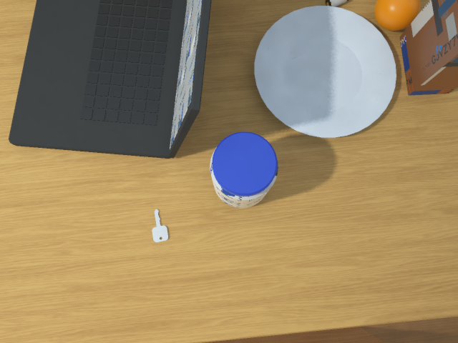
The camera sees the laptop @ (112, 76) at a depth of 56.5 cm.
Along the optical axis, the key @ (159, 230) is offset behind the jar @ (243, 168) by 10.8 cm.
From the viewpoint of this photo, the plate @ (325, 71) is 57.5 cm away.
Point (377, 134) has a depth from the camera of 56.1 cm.
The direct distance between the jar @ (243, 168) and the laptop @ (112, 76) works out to 27.5 cm.
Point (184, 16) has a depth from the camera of 58.4 cm.
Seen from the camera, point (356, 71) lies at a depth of 57.5 cm.
